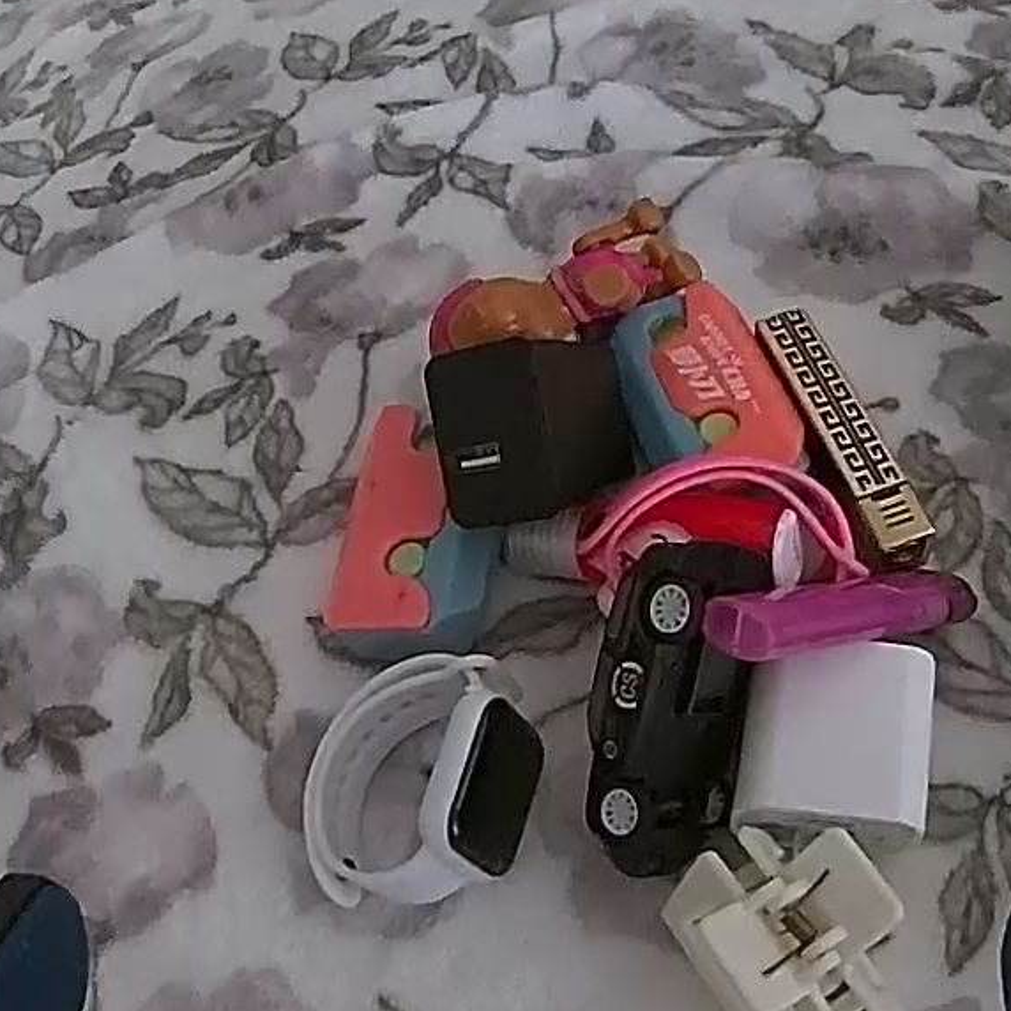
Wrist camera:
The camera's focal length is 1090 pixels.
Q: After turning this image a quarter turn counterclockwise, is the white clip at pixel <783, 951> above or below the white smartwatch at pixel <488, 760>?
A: Above.
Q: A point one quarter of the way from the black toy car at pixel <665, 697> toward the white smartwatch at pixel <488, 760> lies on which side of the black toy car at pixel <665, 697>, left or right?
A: Left.
